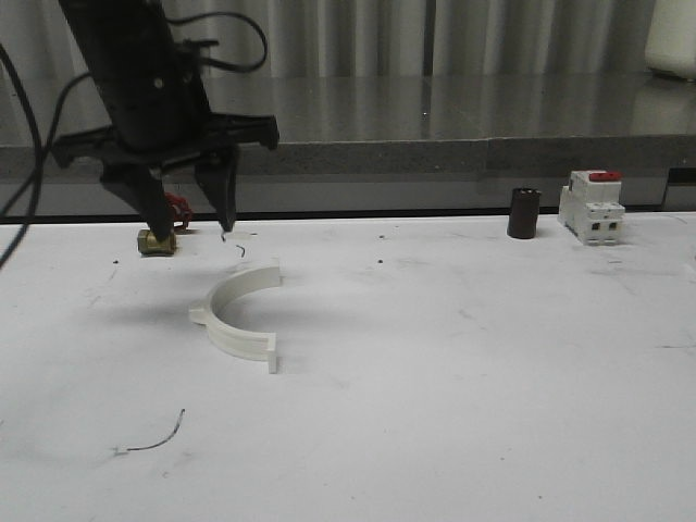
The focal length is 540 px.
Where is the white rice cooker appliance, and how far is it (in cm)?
(670, 42), 101.6 cm
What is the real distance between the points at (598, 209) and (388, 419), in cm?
35.9
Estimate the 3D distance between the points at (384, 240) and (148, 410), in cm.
32.6
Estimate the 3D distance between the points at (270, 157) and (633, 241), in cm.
41.5
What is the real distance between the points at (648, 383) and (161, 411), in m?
0.329
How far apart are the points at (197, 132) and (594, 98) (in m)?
1.133
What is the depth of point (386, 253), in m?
0.570
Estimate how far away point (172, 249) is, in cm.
56.5
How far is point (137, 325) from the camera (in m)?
0.446
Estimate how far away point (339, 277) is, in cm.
52.1
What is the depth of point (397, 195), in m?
0.659
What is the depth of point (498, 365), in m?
0.389
